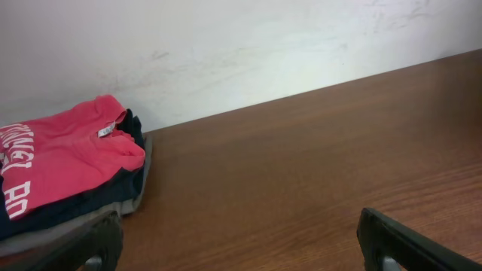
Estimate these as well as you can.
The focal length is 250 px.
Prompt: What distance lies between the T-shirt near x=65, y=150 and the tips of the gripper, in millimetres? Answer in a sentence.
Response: Measured at the fingertips, my distance to the T-shirt near x=65, y=150 is 382 millimetres.

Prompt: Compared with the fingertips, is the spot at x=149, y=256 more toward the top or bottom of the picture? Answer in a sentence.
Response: The spot at x=149, y=256 is nearer the bottom of the picture than the fingertips.

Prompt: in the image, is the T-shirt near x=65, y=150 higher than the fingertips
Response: Yes.

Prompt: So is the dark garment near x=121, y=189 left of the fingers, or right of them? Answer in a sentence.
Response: In the photo, the dark garment near x=121, y=189 is found to the left of the gripper.

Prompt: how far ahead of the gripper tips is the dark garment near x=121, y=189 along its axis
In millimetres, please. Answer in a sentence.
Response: Only counting the approach direction, the dark garment near x=121, y=189 is forward of the fingertip plane by 213 millimetres.

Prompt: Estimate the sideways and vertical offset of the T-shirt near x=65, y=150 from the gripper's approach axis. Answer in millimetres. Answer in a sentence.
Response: The sideways and vertical offset from the gripper's axis to the T-shirt near x=65, y=150 is 268 millimetres left and 109 millimetres down.

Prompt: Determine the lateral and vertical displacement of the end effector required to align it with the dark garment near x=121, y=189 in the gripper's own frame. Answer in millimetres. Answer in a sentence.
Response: To line the gripper up with the dark garment near x=121, y=189 in its own frame, it should move 175 millimetres left and 153 millimetres down.

